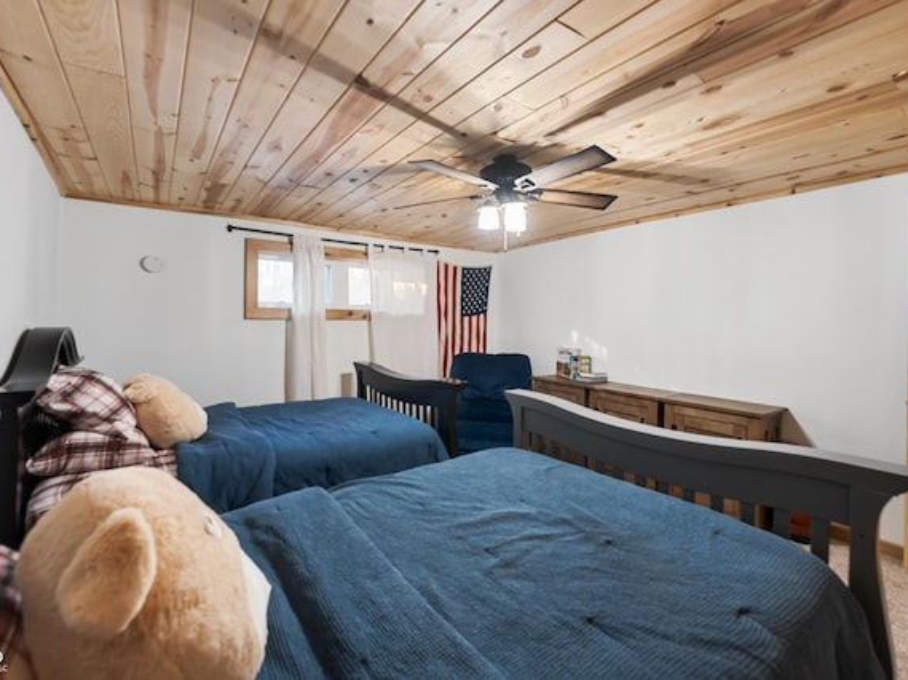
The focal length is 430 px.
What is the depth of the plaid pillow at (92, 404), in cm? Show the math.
Edges: (35, 399), (137, 421)
Real size ≈ 40.0 cm
Apparent size = sqrt((137 - 35)^2 + (421 - 399)^2) = 104 px
Depth = focal length * real size / apparent size = 430 * 40.0 / 104 = 165.4 cm
